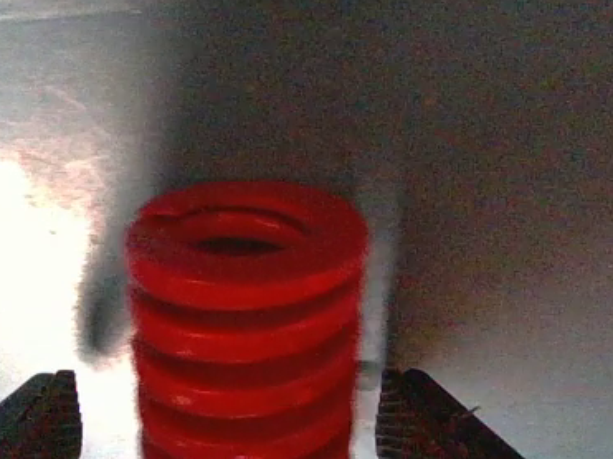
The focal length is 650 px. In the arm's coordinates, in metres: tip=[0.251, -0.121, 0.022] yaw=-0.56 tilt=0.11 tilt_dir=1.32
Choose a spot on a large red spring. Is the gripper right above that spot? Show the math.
Large red spring: pixel (247, 350)
Going straight down, the gripper lands at: (225, 402)
Error right in the image ≈ 0.003 m
Error up in the image ≈ 0.020 m
Image right, in the arm's axes = (cos(yaw), sin(yaw)) = (cos(-0.56), sin(-0.56)) = (0.847, -0.531)
Image up, in the arm's axes = (-sin(yaw), cos(yaw)) = (0.531, 0.847)
Move = error right * image right + error up * image up = 0.003 * (0.847, -0.531) + 0.020 * (0.531, 0.847) = (0.013, 0.015) m
Goal = tip + move = (0.251, -0.121) + (0.013, 0.015) = (0.264, -0.106) m
Distance to move = sqrt(0.013^2 + 0.015^2) = 0.01985 m
Lined up (within 0.02 m)? 0.01985 < 0.02, so yes
